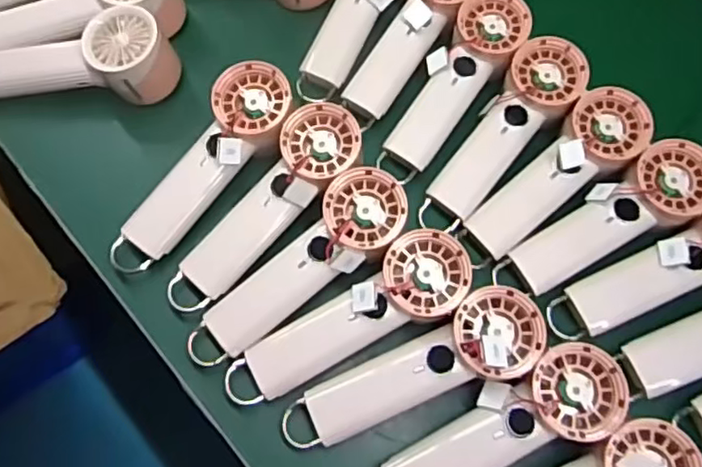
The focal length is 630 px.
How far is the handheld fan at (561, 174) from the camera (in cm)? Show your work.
Endpoints: (483, 251), (638, 96)
Real size: about 17.8 cm
Apparent size = sqrt((638 - 483)^2 + (251 - 96)^2) = 219 px
Depth = focal length * real size / apparent size = 630 * 17.8 / 219 = 51.2 cm
